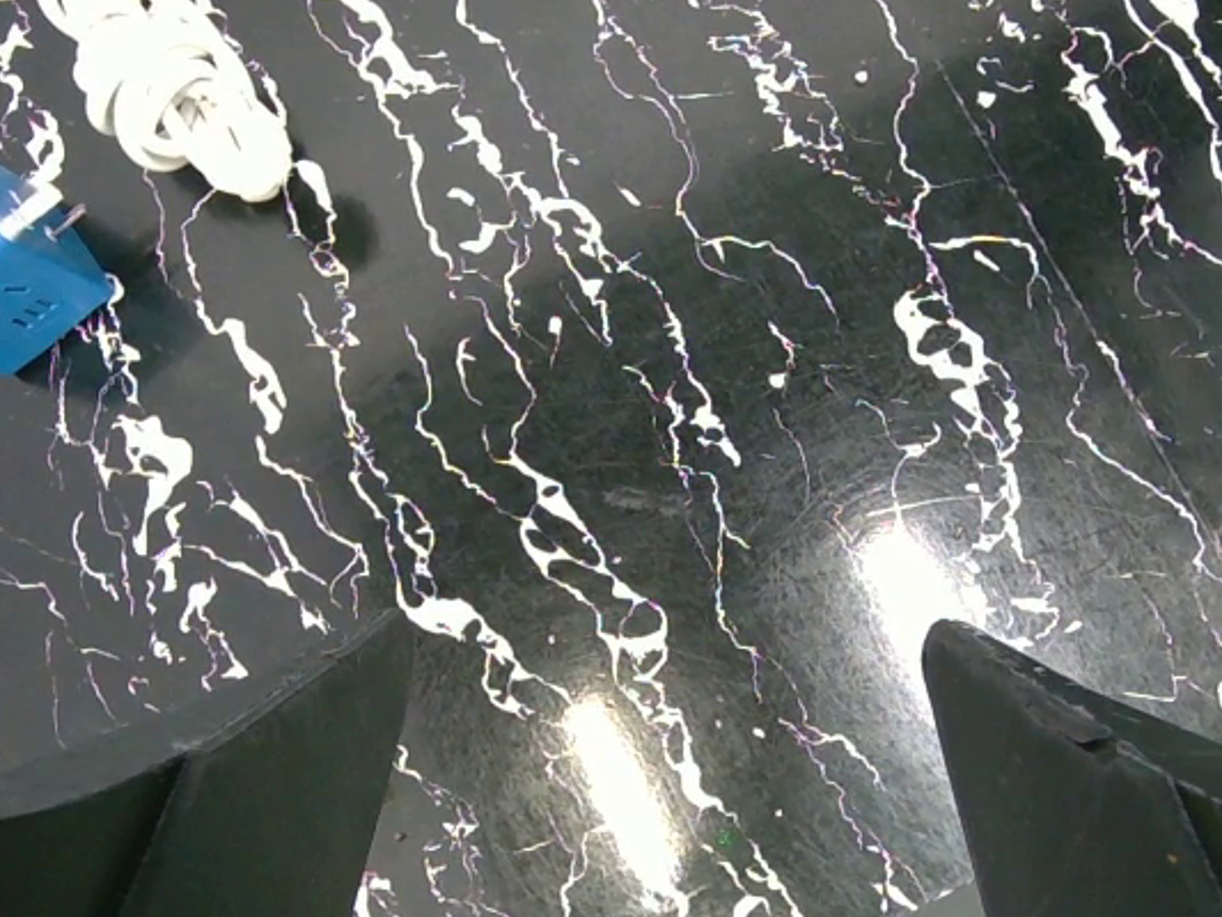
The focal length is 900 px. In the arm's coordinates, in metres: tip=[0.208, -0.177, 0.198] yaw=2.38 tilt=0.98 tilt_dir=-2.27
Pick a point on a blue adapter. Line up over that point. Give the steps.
Blue adapter: pixel (24, 278)
Where the gripper would land: (720, 636)
Gap right in the image ≈ -0.263 m
Gap up in the image ≈ 0.131 m
Image right, in the arm's axes = (cos(yaw), sin(yaw)) = (cos(2.38), sin(2.38)) = (-0.724, 0.690)
Image up, in the arm's axes = (-sin(yaw), cos(yaw)) = (-0.690, -0.724)
Move = gap right * image right + gap up * image up = -0.263 * (-0.724, 0.690) + 0.131 * (-0.690, -0.724) = (0.100, -0.276) m
New position = tip + move = (0.208, -0.177) + (0.100, -0.276) = (0.308, -0.453) m
Distance to move = sqrt(0.100^2 + (-0.276)^2) = 0.294 m
Lined up before the move (within 0.02 m)? 0.294 >= 0.02, so no
